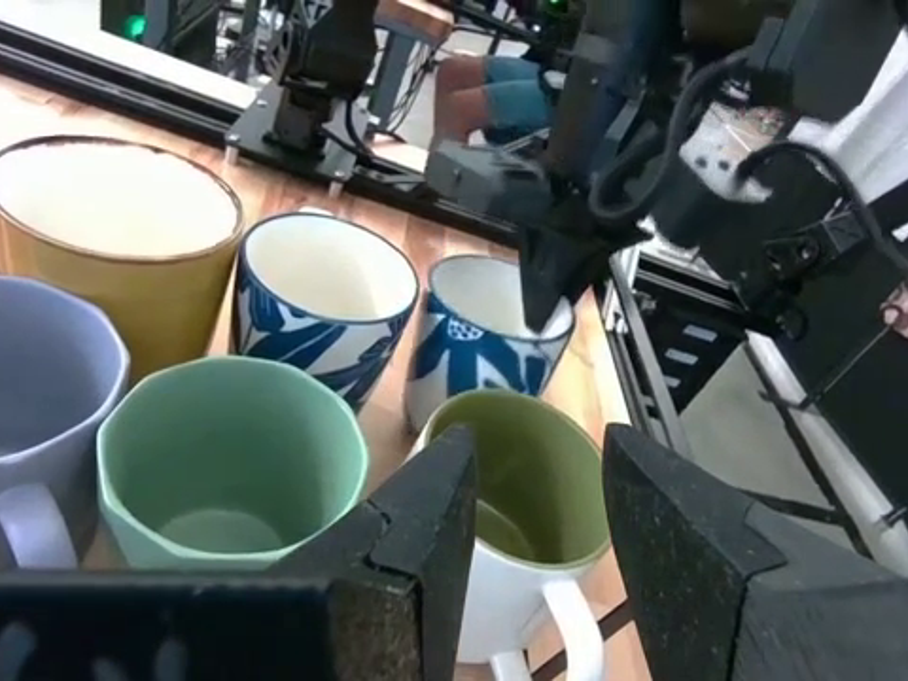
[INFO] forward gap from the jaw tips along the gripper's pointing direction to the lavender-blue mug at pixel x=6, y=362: 126 mm
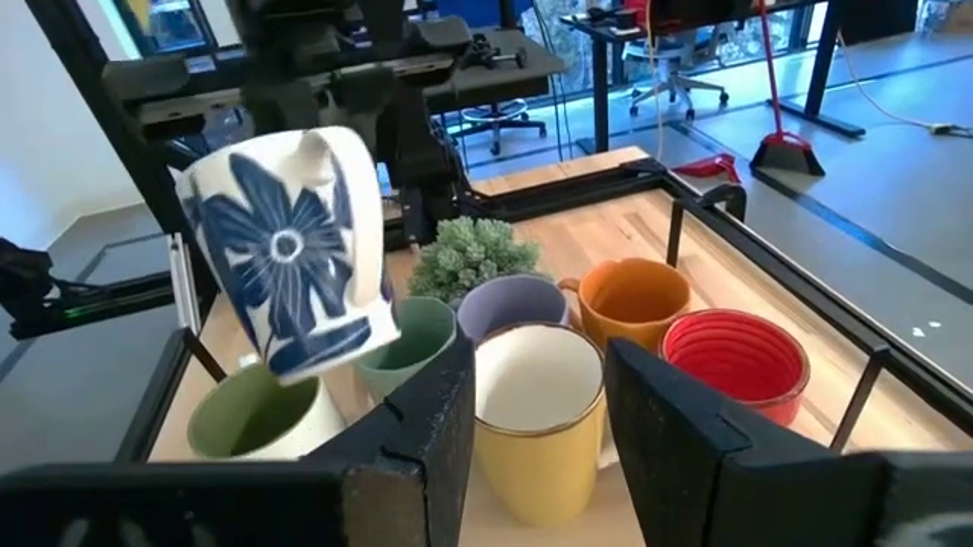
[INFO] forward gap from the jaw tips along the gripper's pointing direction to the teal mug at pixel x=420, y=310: 284 mm
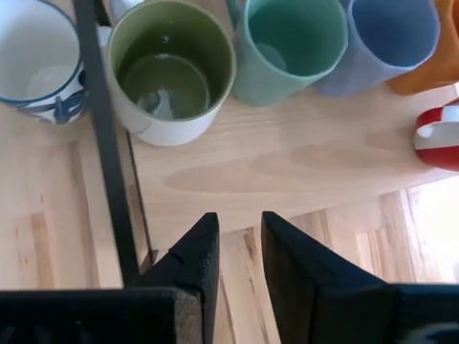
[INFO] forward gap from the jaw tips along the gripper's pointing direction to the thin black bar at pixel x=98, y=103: 76 mm
